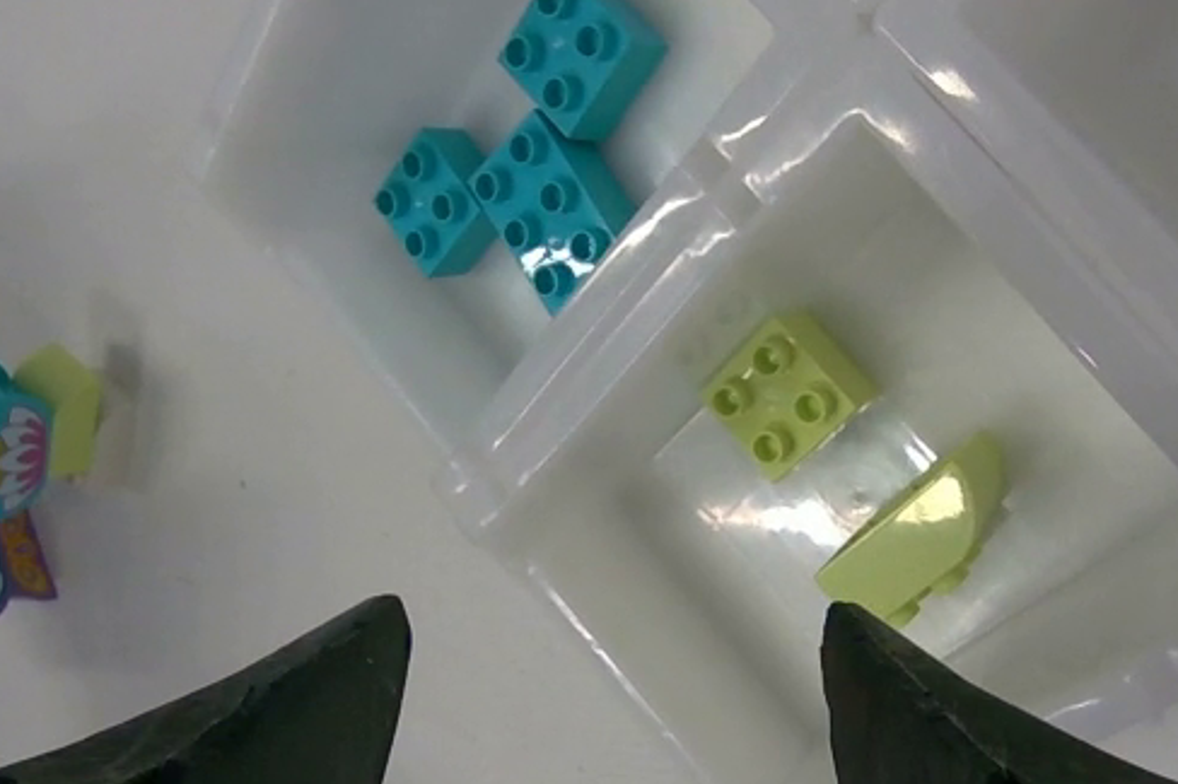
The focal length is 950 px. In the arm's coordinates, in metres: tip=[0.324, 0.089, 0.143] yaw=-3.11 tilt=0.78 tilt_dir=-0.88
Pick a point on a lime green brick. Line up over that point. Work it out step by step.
Lime green brick: at (788, 387)
Going straight down, the gripper lands at: (874, 460)
Error right in the image: about -0.016 m
Error up in the image: about 0.021 m
Image right, in the arm's axes = (cos(yaw), sin(yaw)) = (cos(-3.11), sin(-3.11)) = (-1.000, -0.032)
Image up, in the arm's axes = (-sin(yaw), cos(yaw)) = (0.032, -1.000)
Move = error right * image right + error up * image up = -0.016 * (-1.000, -0.032) + 0.021 * (0.032, -1.000) = (0.017, -0.020) m
New position = tip + move = (0.324, 0.089) + (0.017, -0.020) = (0.341, 0.069) m
Distance to move = sqrt(0.017^2 + (-0.020)^2) = 0.026 m
Lined up before the move (within 0.02 m)? 0.026 >= 0.02, so no
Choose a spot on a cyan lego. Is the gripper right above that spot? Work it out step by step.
Cyan lego: at (585, 51)
Going straight down, the gripper lands at: (874, 460)
Error right in the image: about -0.073 m
Error up in the image: about 0.102 m
Image right, in the arm's axes = (cos(yaw), sin(yaw)) = (cos(-3.11), sin(-3.11)) = (-1.000, -0.032)
Image up, in the arm's axes = (-sin(yaw), cos(yaw)) = (0.032, -1.000)
Move = error right * image right + error up * image up = -0.073 * (-1.000, -0.032) + 0.102 * (0.032, -1.000) = (0.076, -0.100) m
New position = tip + move = (0.324, 0.089) + (0.076, -0.100) = (0.400, -0.011) m
Distance to move = sqrt(0.076^2 + (-0.100)^2) = 0.126 m
Lined up (within 0.02 m)? 0.126 >= 0.02, so no
